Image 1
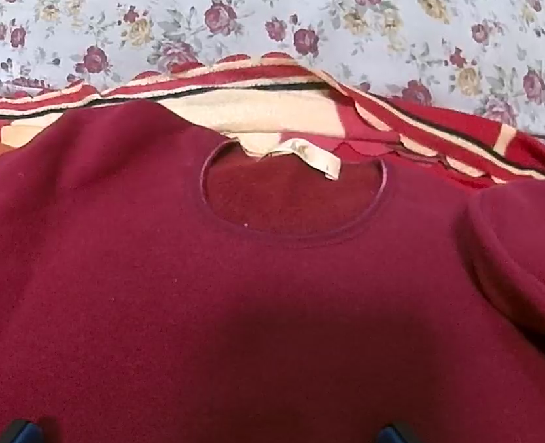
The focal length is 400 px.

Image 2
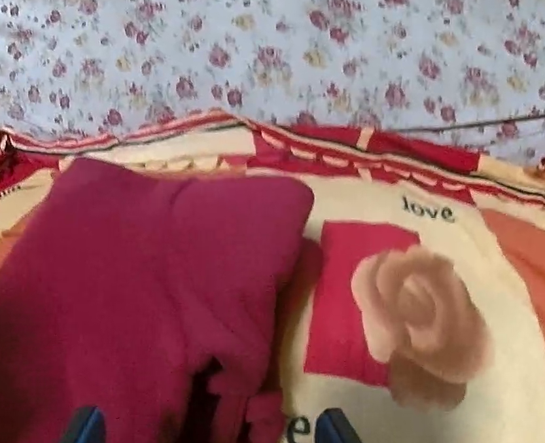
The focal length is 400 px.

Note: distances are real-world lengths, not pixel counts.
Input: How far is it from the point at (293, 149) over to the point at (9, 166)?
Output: About 42.0 cm
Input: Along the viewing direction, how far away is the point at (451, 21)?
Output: About 44.0 cm
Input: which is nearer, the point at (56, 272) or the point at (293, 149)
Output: The point at (56, 272)
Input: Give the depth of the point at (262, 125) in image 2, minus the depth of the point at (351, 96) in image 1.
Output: 19.7 cm
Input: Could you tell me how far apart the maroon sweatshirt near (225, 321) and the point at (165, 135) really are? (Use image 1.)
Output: About 14.0 cm
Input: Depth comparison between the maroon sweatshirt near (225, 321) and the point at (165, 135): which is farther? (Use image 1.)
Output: The point at (165, 135)
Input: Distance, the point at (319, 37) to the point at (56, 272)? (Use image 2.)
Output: About 40.7 cm
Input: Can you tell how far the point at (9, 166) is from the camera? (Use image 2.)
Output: About 51.7 cm
